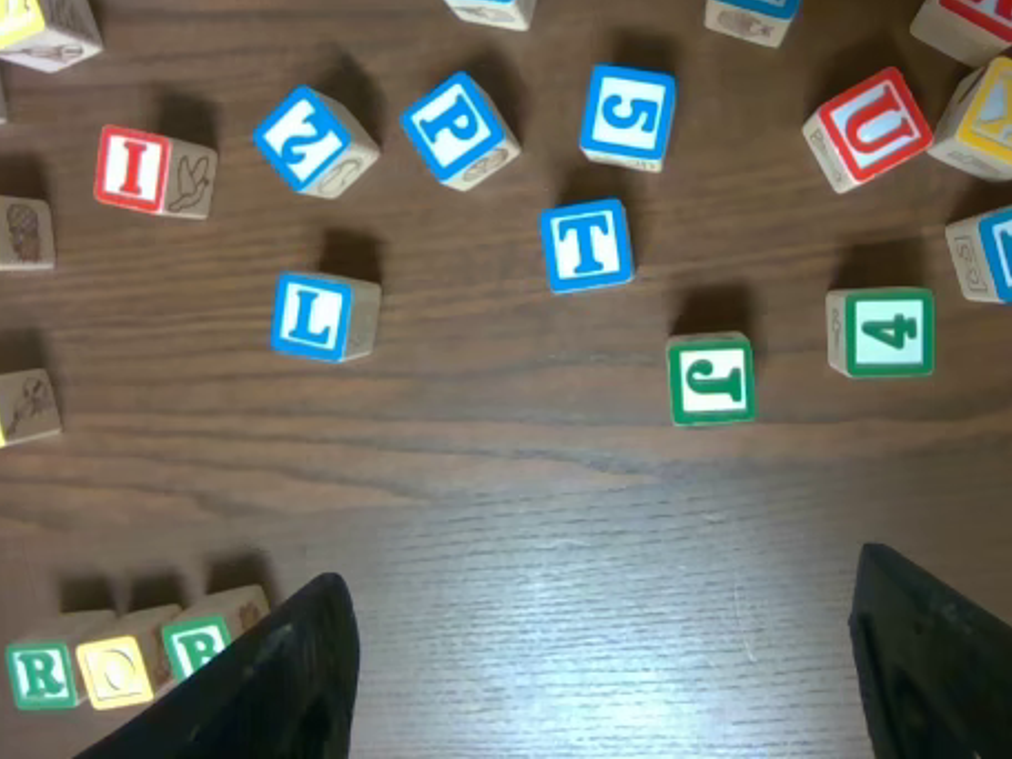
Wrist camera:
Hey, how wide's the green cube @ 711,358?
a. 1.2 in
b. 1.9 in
a.
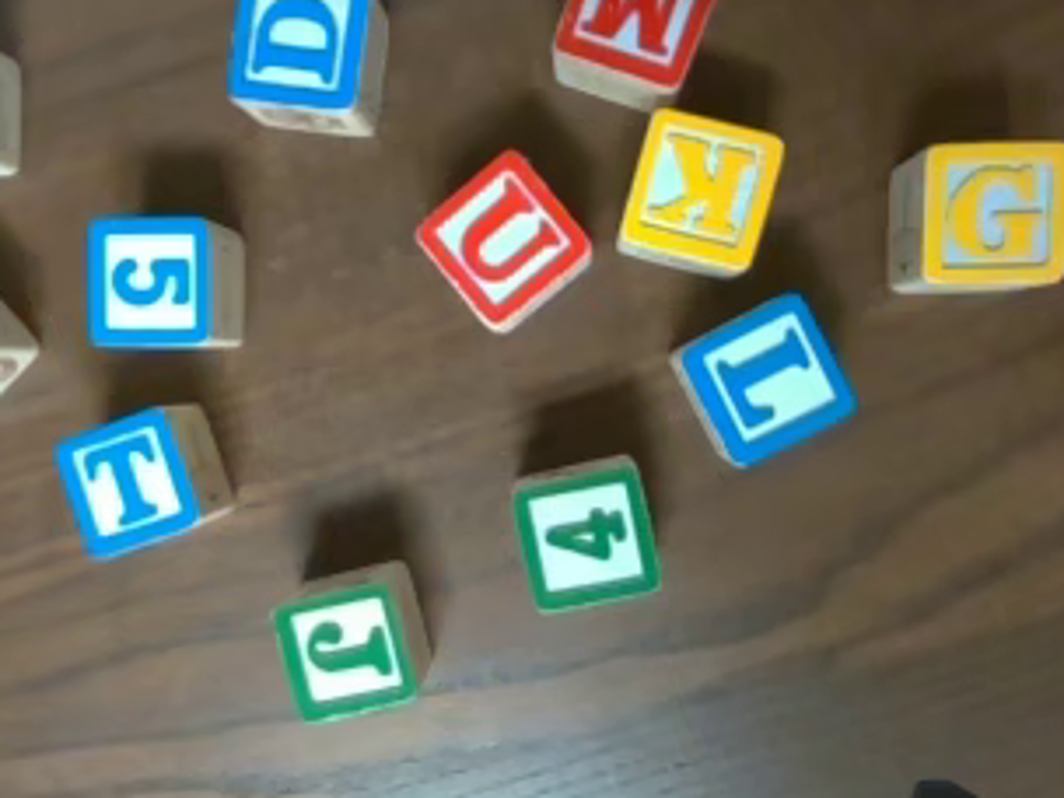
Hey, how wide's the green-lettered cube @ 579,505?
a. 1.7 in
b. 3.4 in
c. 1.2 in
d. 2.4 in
c.
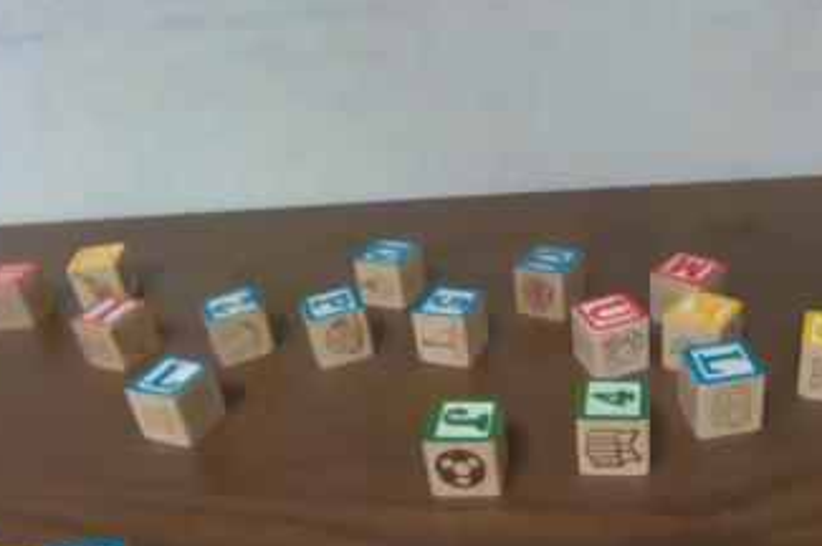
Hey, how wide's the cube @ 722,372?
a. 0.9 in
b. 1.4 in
b.
